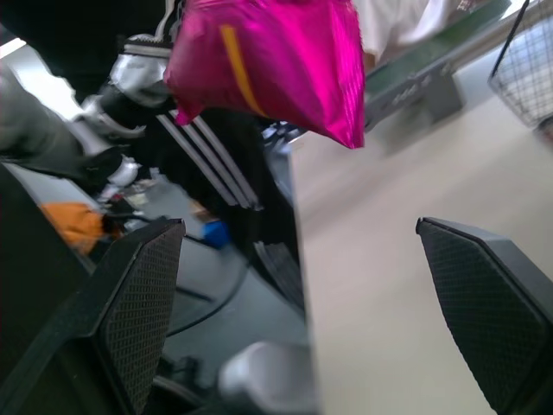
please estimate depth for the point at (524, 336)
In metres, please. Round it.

About 0.06 m from the camera.

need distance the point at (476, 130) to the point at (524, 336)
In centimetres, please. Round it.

About 37 cm, straight-line.

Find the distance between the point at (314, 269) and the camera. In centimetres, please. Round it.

Approximately 36 cm.

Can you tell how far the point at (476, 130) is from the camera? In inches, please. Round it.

Approximately 15 in.

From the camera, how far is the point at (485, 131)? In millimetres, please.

Somewhere near 362 mm.

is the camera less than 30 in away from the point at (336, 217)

Yes.

